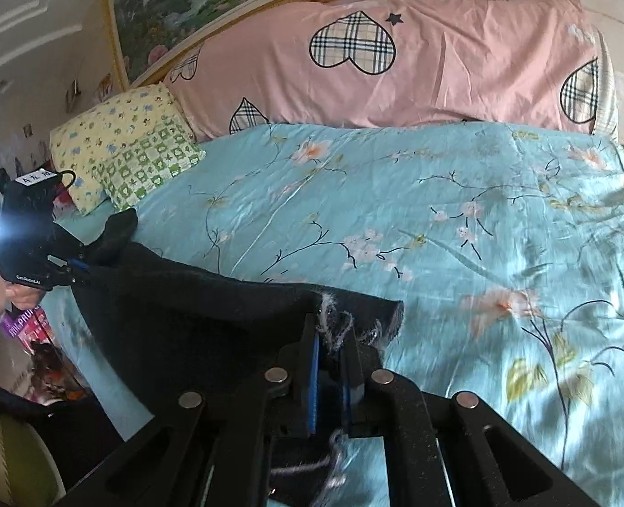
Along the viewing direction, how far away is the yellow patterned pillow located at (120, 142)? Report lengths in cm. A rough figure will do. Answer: 74 cm
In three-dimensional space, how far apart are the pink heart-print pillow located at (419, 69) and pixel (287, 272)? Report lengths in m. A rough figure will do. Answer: 0.55 m
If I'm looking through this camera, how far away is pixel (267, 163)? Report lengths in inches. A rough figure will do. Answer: 25 in
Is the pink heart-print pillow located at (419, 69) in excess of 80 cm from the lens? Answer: no
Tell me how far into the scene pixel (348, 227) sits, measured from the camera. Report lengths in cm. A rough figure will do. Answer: 31 cm
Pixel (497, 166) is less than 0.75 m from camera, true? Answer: yes
